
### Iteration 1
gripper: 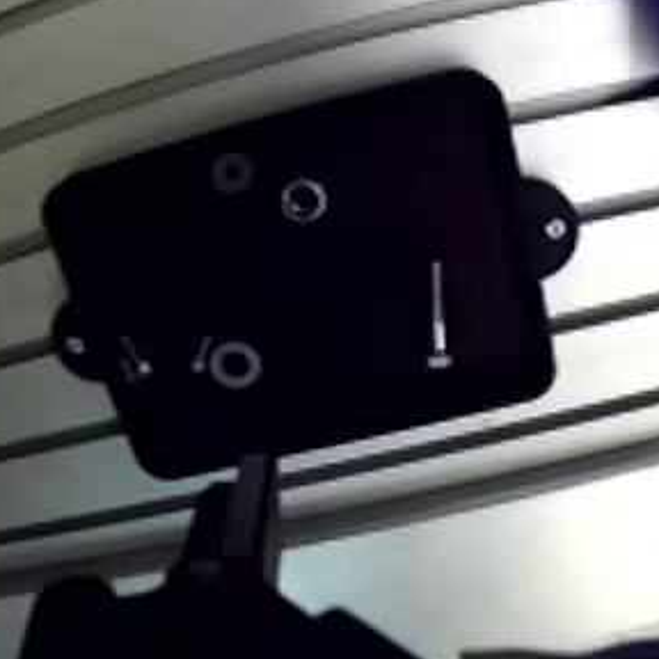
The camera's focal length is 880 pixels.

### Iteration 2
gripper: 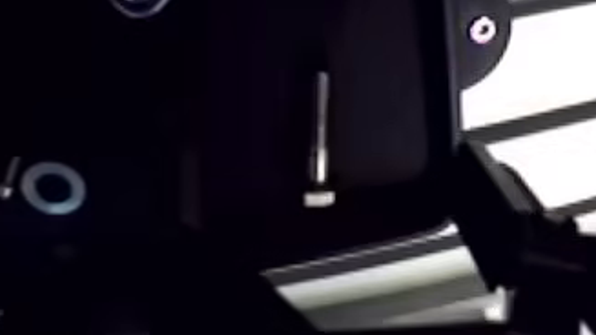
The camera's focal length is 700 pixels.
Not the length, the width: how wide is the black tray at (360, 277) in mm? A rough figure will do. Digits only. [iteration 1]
150
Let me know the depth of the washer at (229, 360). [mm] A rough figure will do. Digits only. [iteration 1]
399
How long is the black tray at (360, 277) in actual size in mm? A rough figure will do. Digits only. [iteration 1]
220
